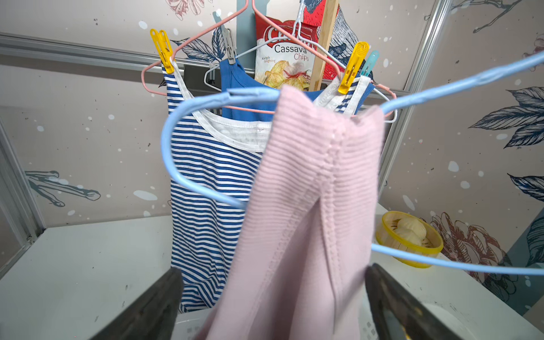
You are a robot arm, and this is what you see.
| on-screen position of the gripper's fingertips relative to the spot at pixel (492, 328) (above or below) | above |
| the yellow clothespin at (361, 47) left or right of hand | right |
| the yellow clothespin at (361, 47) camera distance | 0.219 metres |
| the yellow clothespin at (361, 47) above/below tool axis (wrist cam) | up by 0.103 metres |
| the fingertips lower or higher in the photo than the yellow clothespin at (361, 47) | lower |
